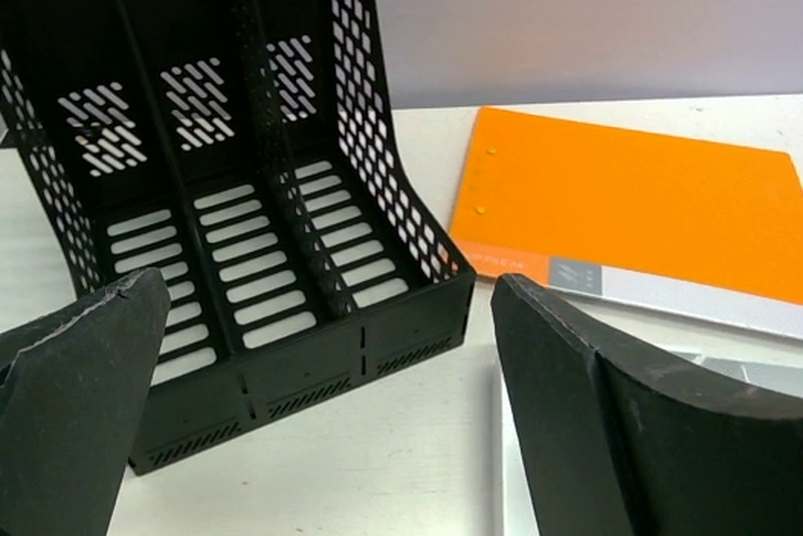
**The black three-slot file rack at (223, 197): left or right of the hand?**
Left.

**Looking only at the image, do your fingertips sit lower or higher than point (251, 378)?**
Higher.

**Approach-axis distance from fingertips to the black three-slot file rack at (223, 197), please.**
296 mm.

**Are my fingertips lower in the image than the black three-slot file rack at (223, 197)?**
Yes.

